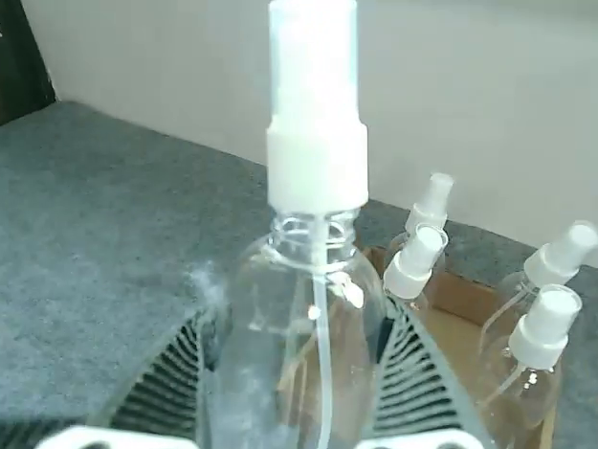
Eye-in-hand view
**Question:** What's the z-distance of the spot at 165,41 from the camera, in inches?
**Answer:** 19.4 in, roughly.

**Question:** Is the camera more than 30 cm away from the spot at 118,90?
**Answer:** Yep

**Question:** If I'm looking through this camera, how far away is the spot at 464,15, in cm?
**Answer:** About 32.1 cm.

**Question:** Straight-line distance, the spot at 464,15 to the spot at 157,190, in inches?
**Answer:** Somewhere around 13.8 in.

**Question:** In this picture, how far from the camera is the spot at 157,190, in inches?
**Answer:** About 19.4 in.

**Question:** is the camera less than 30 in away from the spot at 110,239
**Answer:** Yep

